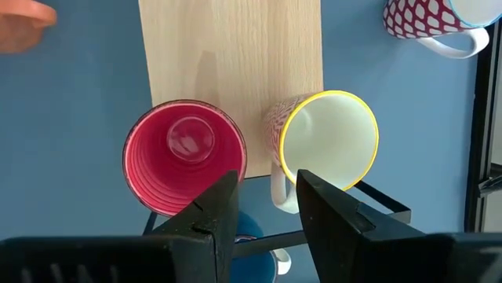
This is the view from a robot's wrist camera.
- Would the yellow-rimmed cream mug at (329, 141) be in the half of this photo touching the neighbouring image if the neighbour went on the left?
- No
- Were the red mug at (184, 157) swapped with the yellow-rimmed cream mug at (329, 141), would the red mug at (184, 157) move toward the left side of the frame?
- No
